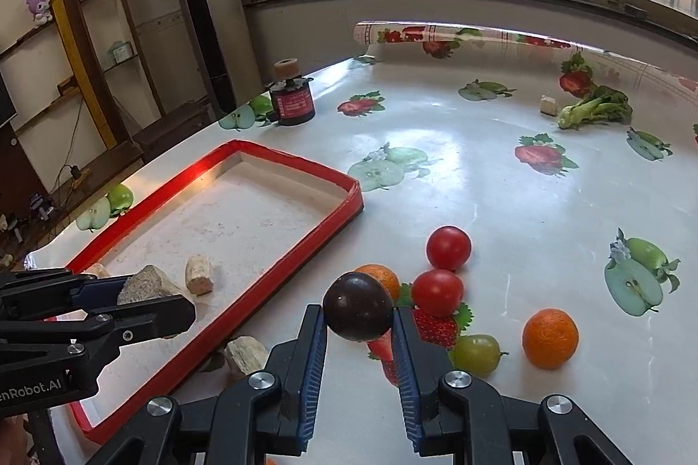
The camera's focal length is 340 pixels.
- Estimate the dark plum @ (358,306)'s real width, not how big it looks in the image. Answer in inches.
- ~1.0 in
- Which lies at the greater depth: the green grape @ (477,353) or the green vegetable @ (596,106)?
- The green vegetable
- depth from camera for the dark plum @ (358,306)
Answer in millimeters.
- ~112 mm
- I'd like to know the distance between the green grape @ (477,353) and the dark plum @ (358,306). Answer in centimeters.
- ~10.4 cm
